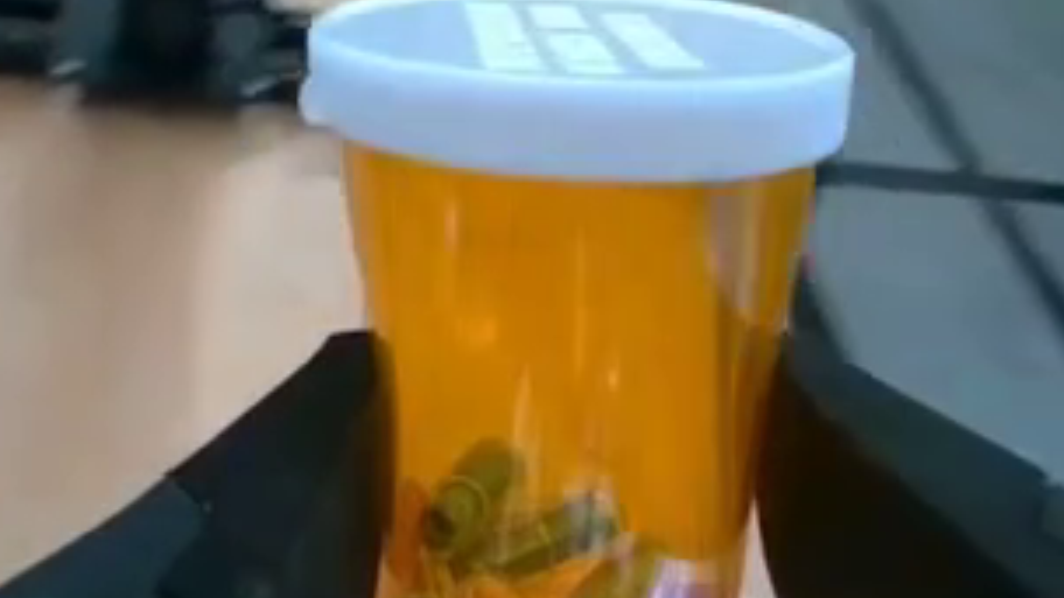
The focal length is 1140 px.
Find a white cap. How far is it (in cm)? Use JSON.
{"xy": [586, 85], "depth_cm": 8.1}
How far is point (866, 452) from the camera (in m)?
0.079
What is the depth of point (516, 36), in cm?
9.4
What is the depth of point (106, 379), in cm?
52.7
